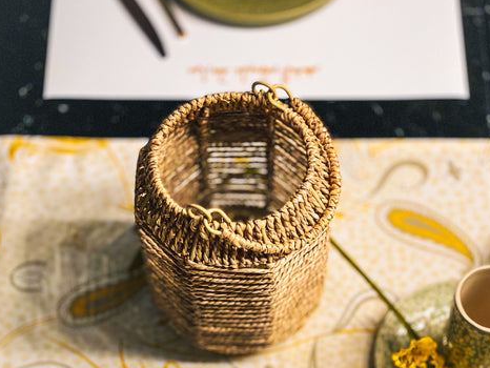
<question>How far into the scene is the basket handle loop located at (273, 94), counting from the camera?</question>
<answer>0.861 m</answer>
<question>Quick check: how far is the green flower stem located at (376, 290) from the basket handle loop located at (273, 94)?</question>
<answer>0.191 m</answer>
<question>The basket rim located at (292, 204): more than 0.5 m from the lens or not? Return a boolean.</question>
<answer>True</answer>
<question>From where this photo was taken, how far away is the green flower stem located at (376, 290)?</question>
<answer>0.905 m</answer>
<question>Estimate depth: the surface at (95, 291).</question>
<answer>1.001 m</answer>
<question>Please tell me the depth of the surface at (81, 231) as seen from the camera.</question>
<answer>1.023 m</answer>
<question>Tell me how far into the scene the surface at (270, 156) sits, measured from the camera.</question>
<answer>0.936 m</answer>
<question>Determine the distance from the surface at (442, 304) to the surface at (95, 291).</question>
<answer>0.327 m</answer>
